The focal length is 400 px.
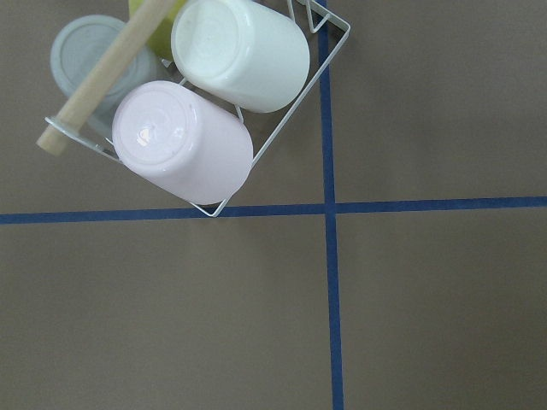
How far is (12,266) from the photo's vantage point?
394 millimetres

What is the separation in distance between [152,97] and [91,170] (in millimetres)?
203

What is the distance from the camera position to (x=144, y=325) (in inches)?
15.01

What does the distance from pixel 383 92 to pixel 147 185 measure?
0.249m

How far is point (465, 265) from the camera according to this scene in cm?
36.8

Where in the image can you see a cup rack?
(238, 112)

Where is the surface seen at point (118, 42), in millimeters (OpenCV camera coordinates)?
(-87, -93, 222)

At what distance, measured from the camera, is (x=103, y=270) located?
1.275 feet

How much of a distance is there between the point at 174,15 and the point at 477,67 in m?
0.293

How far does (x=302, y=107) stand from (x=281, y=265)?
0.156 metres

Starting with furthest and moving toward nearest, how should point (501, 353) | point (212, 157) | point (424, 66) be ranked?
point (424, 66) → point (501, 353) → point (212, 157)

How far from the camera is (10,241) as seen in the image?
39.7 cm

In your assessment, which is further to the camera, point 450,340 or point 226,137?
point 450,340

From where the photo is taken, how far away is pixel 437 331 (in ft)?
1.196

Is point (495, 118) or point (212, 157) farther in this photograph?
point (495, 118)

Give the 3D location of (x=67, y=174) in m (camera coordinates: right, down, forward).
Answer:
(-0.208, -0.033, 0.400)

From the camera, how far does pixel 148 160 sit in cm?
22.8

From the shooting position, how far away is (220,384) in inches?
14.63
